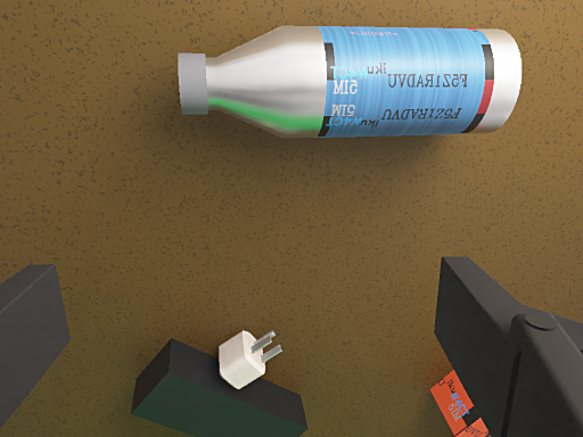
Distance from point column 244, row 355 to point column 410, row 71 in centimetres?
about 22 cm
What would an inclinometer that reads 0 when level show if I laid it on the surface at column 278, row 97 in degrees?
about 24°
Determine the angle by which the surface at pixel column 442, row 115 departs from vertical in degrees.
about 68°
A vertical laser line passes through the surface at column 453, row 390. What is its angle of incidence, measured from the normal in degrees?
about 90°
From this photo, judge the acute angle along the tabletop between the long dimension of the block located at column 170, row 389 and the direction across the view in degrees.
about 40°
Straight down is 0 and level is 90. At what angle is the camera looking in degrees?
about 31°
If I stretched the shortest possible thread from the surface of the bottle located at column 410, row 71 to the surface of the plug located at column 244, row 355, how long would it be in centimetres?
about 16 cm
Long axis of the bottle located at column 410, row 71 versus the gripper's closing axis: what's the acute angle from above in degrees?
about 3°
